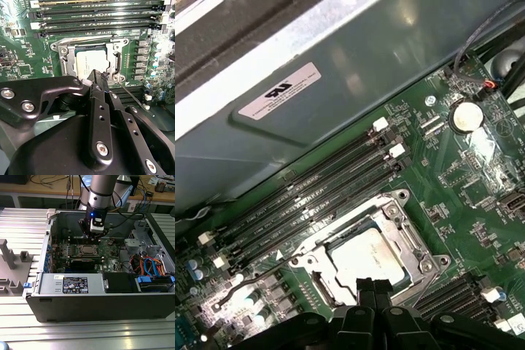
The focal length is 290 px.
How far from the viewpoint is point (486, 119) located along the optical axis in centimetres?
20.0

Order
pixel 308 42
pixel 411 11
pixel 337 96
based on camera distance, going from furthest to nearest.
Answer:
pixel 337 96 > pixel 411 11 > pixel 308 42

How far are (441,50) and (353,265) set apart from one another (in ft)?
0.503

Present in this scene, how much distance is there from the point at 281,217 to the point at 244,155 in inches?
3.22

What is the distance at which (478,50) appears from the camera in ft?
0.697

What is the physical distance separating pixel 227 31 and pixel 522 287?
0.758 feet

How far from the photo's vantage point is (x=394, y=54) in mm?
133

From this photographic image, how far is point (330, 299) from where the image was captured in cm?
21.1

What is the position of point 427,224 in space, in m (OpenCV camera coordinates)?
(0.055, 0.035, 0.206)

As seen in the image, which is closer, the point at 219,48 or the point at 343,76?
the point at 219,48

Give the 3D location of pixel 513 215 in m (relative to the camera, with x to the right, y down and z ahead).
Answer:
(0.115, 0.029, 0.199)

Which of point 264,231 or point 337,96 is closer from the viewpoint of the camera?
point 337,96

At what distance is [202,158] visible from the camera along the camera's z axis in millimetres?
119

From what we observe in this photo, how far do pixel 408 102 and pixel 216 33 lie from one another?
0.161 meters

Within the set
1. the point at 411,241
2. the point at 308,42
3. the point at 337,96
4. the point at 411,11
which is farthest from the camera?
the point at 411,241

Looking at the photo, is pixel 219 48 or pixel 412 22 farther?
pixel 412 22

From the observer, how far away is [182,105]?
0.065 m

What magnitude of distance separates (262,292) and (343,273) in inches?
2.62

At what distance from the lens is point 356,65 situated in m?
0.120

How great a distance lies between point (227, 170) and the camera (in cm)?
15.5

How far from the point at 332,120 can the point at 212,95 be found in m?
0.120

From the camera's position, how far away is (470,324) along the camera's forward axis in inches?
3.77

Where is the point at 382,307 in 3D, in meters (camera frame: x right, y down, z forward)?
(0.014, 0.057, 0.123)
